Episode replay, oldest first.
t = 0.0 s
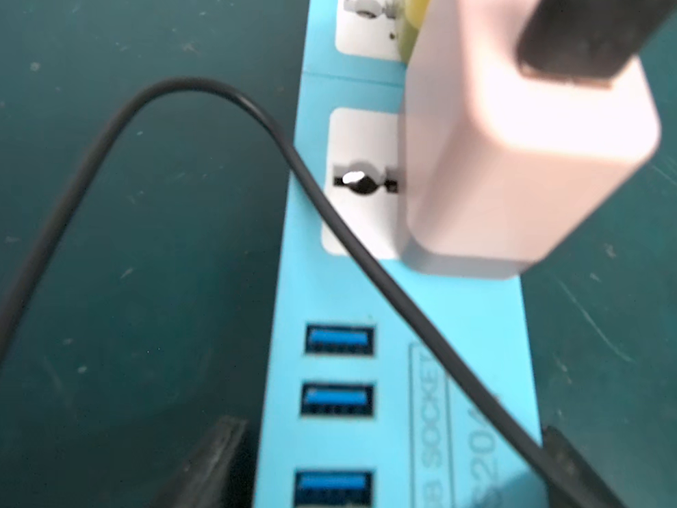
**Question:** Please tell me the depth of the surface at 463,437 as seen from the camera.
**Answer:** Depth: 82 mm.

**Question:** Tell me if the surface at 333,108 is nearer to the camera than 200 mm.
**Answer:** yes

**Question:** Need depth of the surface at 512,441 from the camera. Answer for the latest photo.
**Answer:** Its depth is about 72 mm.

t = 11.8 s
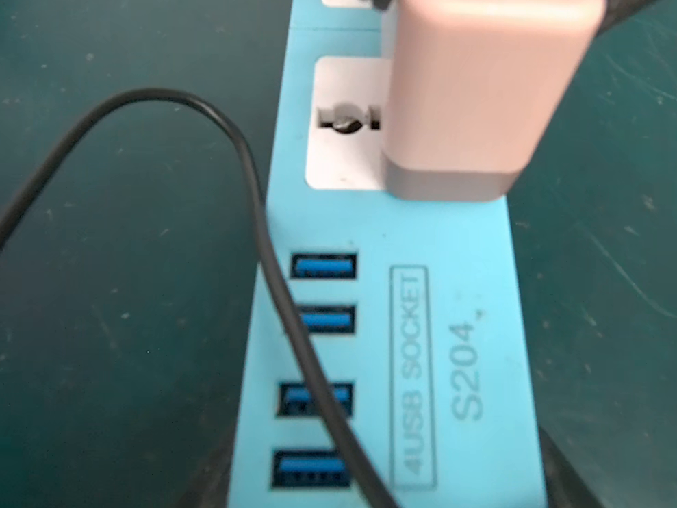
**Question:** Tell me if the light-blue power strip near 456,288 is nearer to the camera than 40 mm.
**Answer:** no

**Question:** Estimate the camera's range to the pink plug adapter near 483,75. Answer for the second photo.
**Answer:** Close to 59 mm.

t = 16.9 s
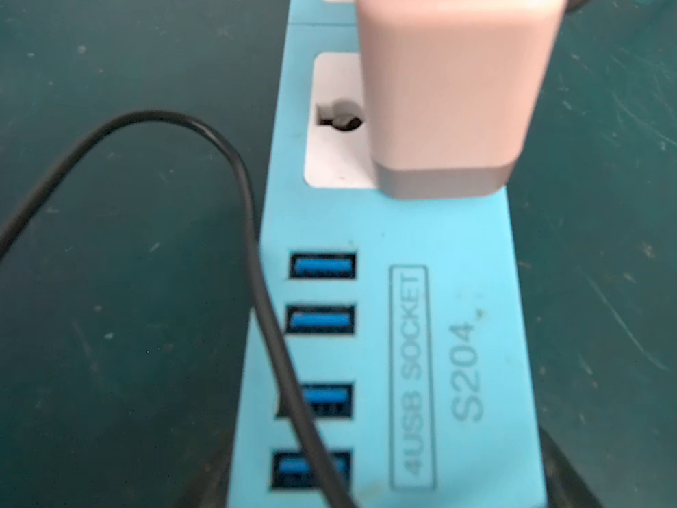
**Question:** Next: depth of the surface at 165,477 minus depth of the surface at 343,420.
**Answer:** Estimated 24 mm.

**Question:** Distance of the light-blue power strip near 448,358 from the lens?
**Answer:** 77 mm or so.

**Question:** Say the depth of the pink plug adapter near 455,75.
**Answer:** 62 mm, roughly.

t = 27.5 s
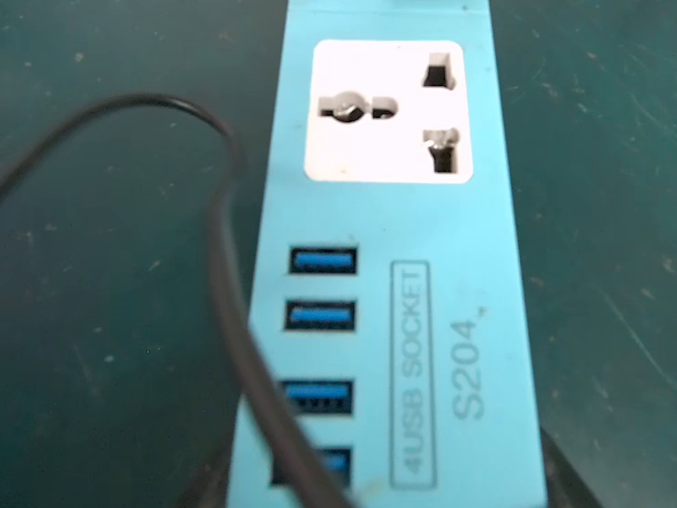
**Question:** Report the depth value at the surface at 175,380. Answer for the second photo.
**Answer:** Depth: 108 mm.

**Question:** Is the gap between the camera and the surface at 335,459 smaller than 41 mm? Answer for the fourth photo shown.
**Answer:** no

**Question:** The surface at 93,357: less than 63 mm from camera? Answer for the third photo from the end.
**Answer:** no

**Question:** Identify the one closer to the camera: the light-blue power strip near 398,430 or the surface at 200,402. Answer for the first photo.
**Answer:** The light-blue power strip near 398,430, it seems.

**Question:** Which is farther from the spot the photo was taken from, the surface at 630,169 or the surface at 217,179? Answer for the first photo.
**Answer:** Farther: the surface at 217,179

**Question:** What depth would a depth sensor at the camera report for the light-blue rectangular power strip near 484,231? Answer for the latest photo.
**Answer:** 79 mm.

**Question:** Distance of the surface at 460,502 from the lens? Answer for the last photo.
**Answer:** 70 mm, roughly.

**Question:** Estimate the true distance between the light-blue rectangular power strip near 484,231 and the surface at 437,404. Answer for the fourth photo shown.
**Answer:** Best guess: 28 mm.

